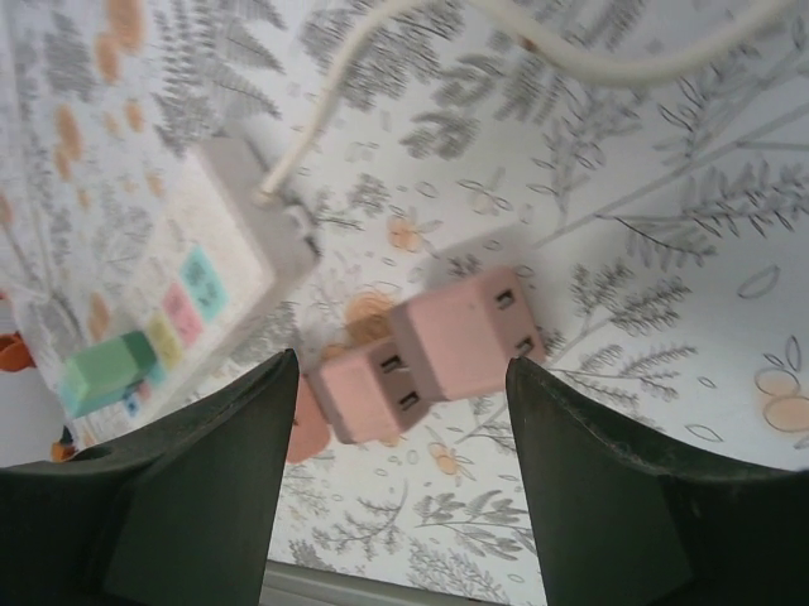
[request] Which direction, left or right, in the image should the pink USB plug at (x=459, y=333) be carried to place it onto the teal plug at (x=99, y=375)?
A. left B. right
[reply] A.
[request] To carry the pink USB plug at (x=459, y=333) over to the teal plug at (x=99, y=375), should the arm head toward the right side of the frame?
A. yes B. no
[reply] B.
